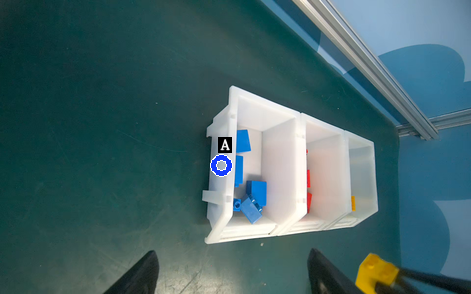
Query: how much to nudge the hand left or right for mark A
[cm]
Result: 1.1 centimeters to the left, roughly.
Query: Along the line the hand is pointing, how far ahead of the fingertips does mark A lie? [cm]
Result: Estimated 10.9 centimeters.
